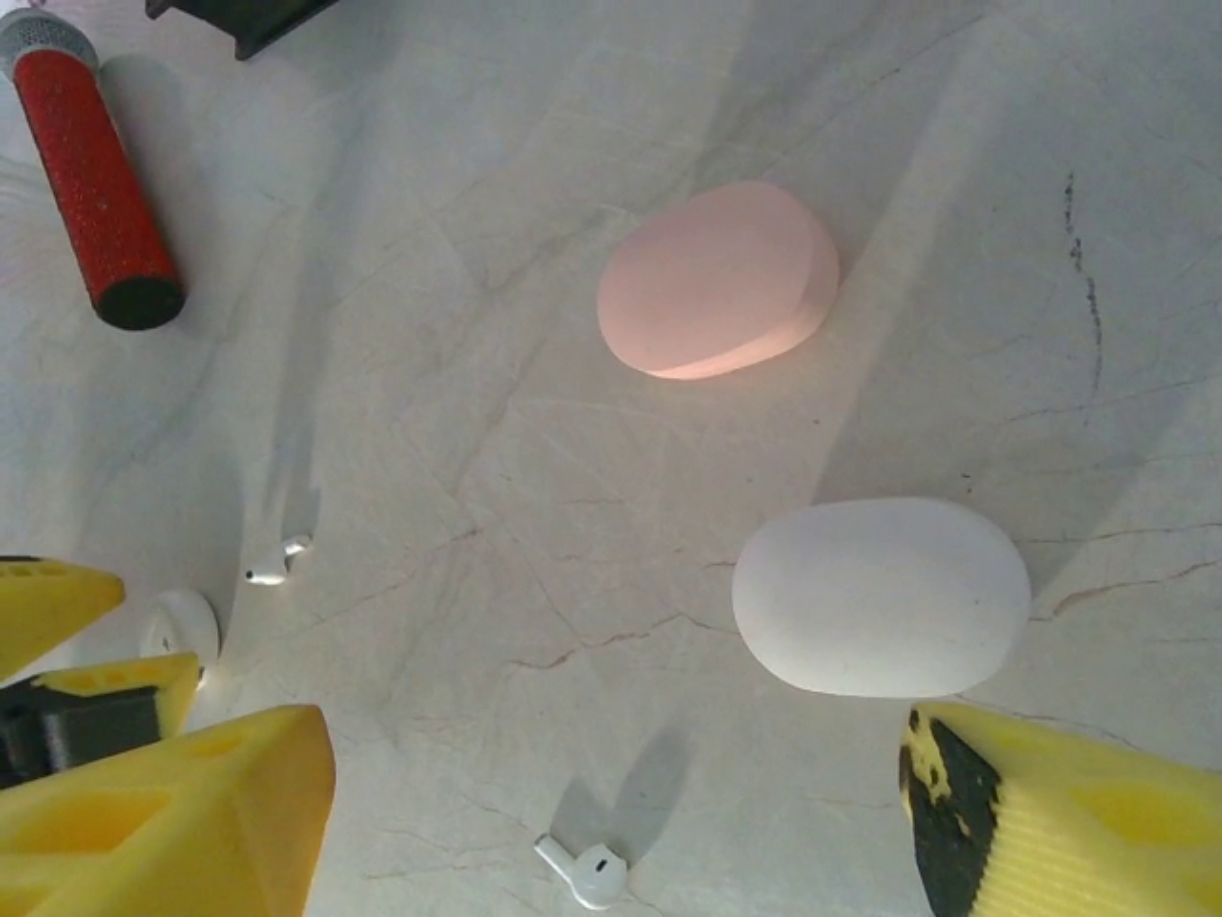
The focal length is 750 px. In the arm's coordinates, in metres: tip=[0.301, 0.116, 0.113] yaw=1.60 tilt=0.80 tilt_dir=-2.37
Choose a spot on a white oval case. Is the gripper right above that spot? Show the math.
White oval case: pixel (883, 595)
Going straight down, the gripper lands at: (829, 655)
Offset right in the picture ~ 0.012 m
Offset up in the picture ~ 0.013 m
Picture right, in the arm's axes = (cos(yaw), sin(yaw)) = (cos(1.60), sin(1.60)) = (-0.029, 1.000)
Picture up, in the arm's axes = (-sin(yaw), cos(yaw)) = (-1.000, -0.029)
Move = offset right * picture right + offset up * picture up = 0.012 * (-0.029, 1.000) + 0.013 * (-1.000, -0.029) = (-0.013, 0.012) m
Goal = tip + move = (0.301, 0.116) + (-0.013, 0.012) = (0.288, 0.128) m
Distance to move = sqrt((-0.013)**2 + 0.012**2) = 0.018 m
Lined up (within 0.02 m)? 0.018 < 0.02, so yes
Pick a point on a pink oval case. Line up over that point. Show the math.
Pink oval case: pixel (720, 281)
Going straight down, the gripper lands at: (829, 655)
Offset right in the picture ~ -0.021 m
Offset up in the picture ~ 0.084 m
Picture right, in the arm's axes = (cos(yaw), sin(yaw)) = (cos(1.60), sin(1.60)) = (-0.029, 1.000)
Picture up, in the arm's axes = (-sin(yaw), cos(yaw)) = (-1.000, -0.029)
Move = offset right * picture right + offset up * picture up = -0.021 * (-0.029, 1.000) + 0.084 * (-1.000, -0.029) = (-0.083, -0.023) m
Goal = tip + move = (0.301, 0.116) + (-0.083, -0.023) = (0.218, 0.093) m
Distance to move = sqrt((-0.083)**2 + (-0.023)**2) = 0.086 m
Lined up already (within 0.02 m)? 0.086 >= 0.02, so no
